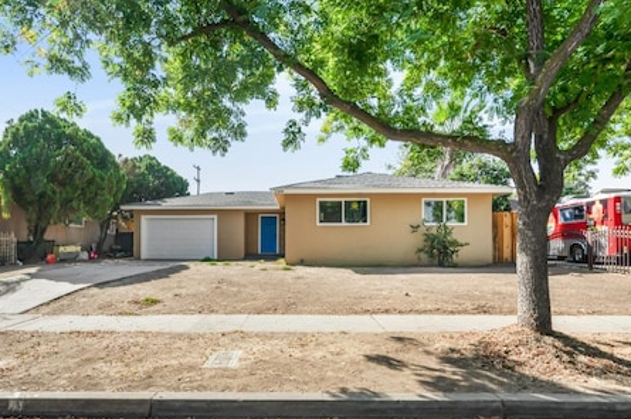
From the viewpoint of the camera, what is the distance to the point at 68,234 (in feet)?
72.8

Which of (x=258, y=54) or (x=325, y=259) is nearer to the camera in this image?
(x=258, y=54)

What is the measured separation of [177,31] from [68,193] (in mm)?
13172

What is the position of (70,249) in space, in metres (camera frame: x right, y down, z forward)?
(-12.15, 2.01, 19.92)

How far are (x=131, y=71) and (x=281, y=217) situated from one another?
1465cm

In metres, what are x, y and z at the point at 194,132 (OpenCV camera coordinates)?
(-2.30, -1.45, 7.96)

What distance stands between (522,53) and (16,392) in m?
6.79

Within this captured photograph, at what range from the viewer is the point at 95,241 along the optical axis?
24.9 m

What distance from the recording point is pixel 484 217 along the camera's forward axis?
1628cm

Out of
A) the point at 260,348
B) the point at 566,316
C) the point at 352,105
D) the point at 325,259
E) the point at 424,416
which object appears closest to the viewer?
the point at 424,416

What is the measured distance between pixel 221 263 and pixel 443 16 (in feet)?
39.9

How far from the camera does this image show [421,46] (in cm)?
619

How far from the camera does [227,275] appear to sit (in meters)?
11.9

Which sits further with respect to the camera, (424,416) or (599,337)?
(599,337)

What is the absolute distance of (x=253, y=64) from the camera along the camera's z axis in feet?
22.1

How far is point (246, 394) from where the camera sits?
3795 millimetres

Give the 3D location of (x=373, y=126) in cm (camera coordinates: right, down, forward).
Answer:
(82, -118, 625)

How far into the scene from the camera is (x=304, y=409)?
369 cm

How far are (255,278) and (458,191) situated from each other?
8666 mm

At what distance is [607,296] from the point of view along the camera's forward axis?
30.5 ft

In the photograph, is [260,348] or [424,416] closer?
[424,416]

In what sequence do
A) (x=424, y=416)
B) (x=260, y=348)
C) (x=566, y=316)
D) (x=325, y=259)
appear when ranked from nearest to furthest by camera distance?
(x=424, y=416)
(x=260, y=348)
(x=566, y=316)
(x=325, y=259)

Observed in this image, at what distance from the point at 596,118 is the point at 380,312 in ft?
14.5
